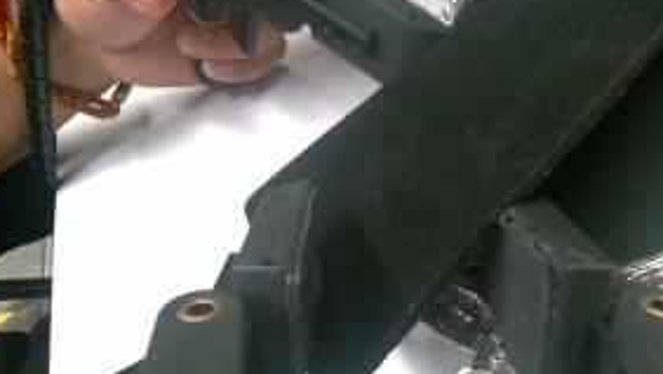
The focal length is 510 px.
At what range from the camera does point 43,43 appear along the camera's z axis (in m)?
0.235

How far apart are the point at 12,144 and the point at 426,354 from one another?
0.266 m

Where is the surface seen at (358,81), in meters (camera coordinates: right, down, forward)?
(0.013, -0.048, 0.230)

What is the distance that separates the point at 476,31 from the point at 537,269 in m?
0.085

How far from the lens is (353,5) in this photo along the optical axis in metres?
0.162

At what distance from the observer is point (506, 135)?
0.094 m

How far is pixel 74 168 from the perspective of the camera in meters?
0.299

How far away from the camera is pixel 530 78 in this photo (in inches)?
4.64

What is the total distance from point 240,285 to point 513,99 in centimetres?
7.4

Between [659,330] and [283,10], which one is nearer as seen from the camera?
[659,330]

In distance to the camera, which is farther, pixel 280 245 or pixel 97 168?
pixel 97 168

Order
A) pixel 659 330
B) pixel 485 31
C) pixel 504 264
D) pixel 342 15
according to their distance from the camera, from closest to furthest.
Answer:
1. pixel 659 330
2. pixel 504 264
3. pixel 485 31
4. pixel 342 15

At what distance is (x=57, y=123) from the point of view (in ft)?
0.926

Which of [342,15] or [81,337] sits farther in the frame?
[81,337]

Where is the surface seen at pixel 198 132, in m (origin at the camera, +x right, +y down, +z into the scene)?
(-0.066, -0.027, 0.261)

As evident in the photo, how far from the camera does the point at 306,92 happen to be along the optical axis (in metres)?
0.242

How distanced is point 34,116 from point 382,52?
18.3cm

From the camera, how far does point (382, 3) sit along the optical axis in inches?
6.23

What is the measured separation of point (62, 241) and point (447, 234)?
22.5 centimetres

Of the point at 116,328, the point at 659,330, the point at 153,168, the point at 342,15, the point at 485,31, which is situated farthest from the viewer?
the point at 153,168

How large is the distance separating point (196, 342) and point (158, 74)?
0.214m

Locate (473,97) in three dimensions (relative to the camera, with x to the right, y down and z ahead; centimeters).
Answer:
(3.1, -2.0, 11.0)

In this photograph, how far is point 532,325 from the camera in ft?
0.234
